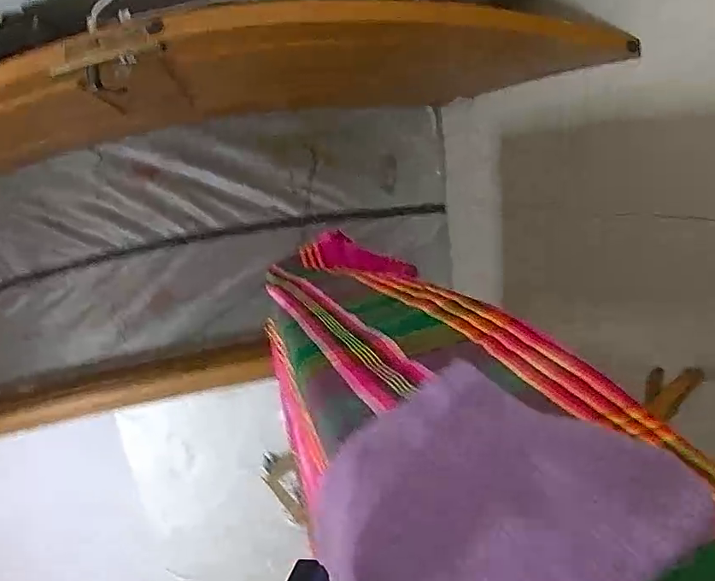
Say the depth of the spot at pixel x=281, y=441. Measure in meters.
about 1.587 m
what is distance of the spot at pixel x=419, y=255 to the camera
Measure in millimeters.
about 1889 mm
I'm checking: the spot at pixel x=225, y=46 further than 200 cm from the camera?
nope
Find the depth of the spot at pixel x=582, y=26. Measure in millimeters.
about 810 mm
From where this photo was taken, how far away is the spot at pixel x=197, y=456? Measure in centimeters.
about 153.6 cm
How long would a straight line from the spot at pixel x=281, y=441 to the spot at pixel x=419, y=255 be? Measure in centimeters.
about 81.2 cm
